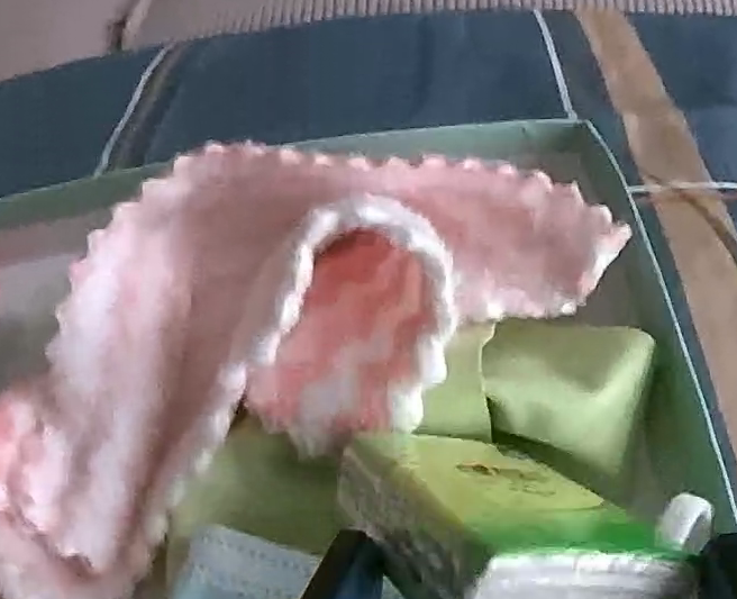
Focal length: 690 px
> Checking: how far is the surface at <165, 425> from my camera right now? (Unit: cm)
about 16.6cm
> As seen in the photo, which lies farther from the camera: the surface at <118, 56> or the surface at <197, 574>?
the surface at <118, 56>
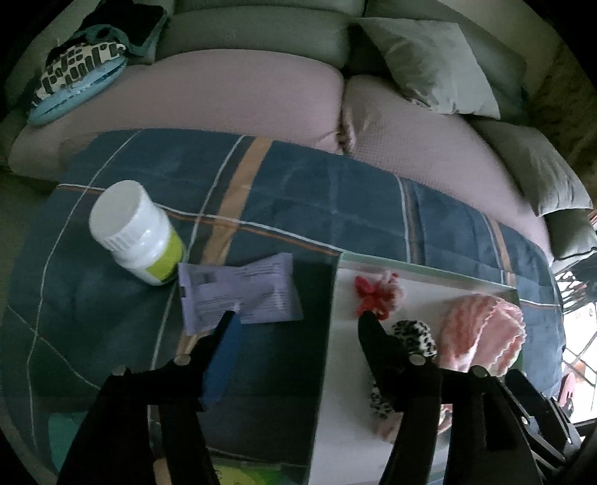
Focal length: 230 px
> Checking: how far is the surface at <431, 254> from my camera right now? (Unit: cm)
about 24.5cm
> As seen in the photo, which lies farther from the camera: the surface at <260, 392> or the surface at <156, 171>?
the surface at <156, 171>
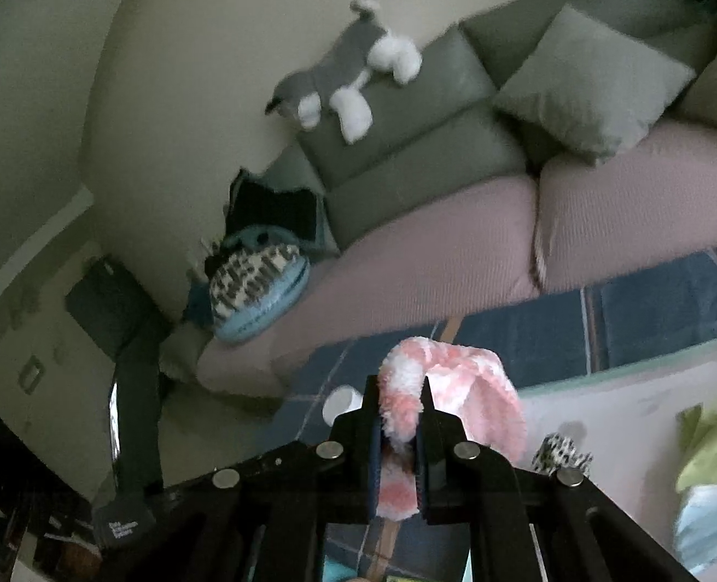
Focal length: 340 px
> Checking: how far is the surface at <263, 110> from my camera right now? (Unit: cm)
about 131.7cm
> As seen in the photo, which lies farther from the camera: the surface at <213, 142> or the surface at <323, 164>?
the surface at <213, 142>
